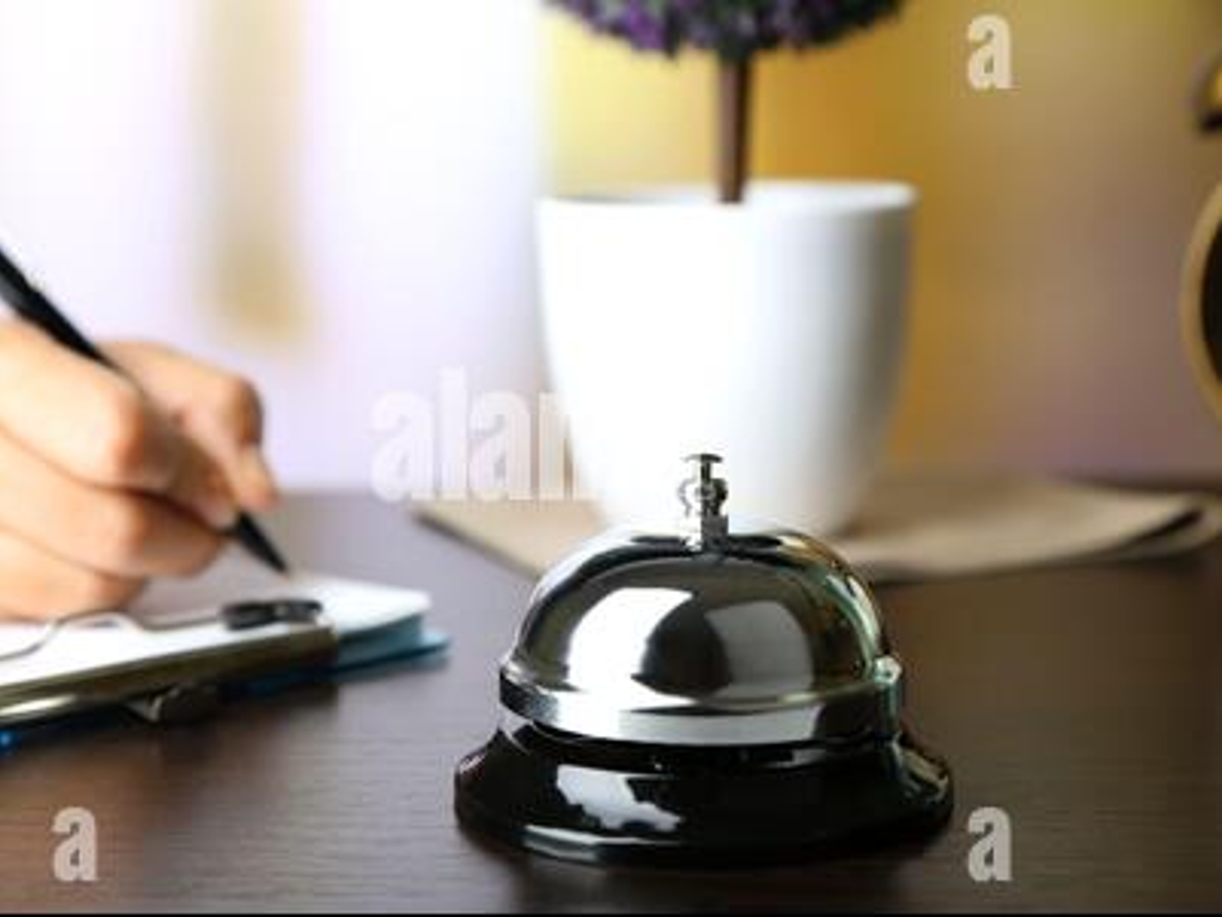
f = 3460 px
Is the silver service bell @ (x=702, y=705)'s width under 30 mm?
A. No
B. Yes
A.

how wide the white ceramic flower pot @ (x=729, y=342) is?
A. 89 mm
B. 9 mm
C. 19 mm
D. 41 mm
A.

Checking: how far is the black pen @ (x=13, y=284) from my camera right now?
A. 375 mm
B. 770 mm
B.

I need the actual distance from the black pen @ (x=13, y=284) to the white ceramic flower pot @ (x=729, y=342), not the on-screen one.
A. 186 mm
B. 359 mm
A.

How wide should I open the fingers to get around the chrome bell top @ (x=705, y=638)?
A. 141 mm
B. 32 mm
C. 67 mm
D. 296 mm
C.

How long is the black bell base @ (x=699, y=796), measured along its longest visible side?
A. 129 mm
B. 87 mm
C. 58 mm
B.

